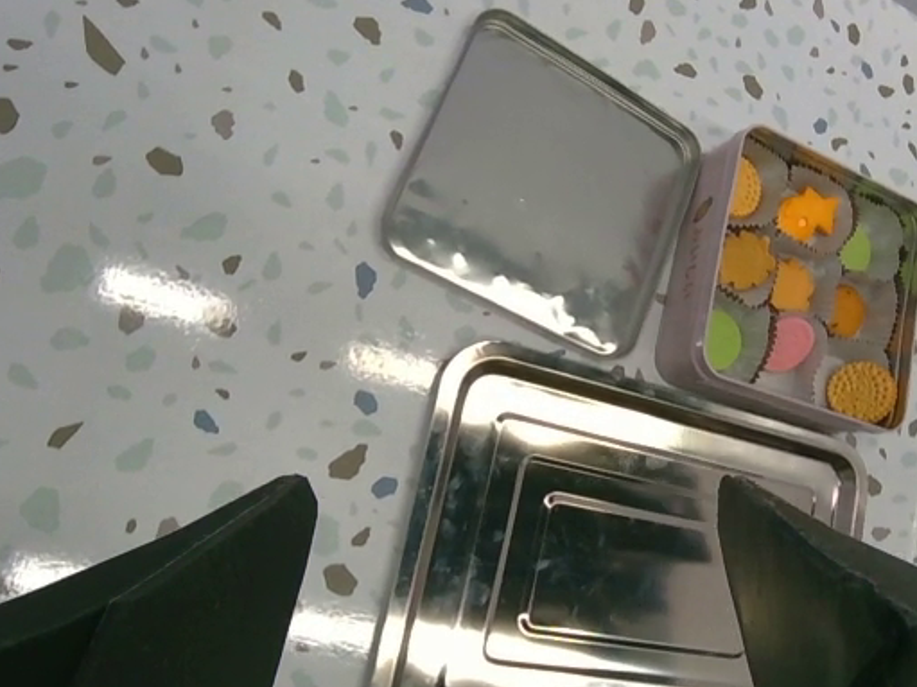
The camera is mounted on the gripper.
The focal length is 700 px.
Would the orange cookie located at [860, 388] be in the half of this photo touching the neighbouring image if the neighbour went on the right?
Yes
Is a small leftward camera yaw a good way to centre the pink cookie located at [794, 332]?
No
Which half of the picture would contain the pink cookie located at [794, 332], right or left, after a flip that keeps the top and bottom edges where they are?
Left
